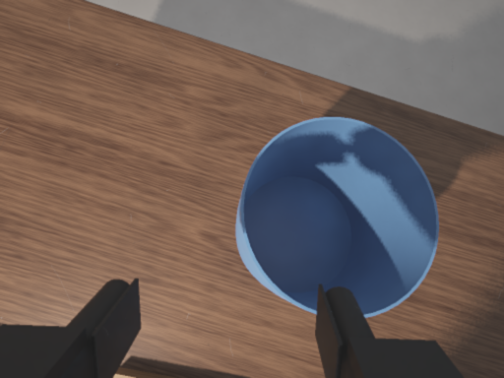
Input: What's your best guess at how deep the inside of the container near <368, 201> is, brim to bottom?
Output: about 0.11 metres
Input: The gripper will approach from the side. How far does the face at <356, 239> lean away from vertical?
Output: about 4 degrees
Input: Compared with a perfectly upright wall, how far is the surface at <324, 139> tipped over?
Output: about 1 degree
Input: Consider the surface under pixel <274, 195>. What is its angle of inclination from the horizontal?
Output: about 0 degrees
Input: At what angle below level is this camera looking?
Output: about 75 degrees
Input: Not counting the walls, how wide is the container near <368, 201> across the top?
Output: about 0.11 metres
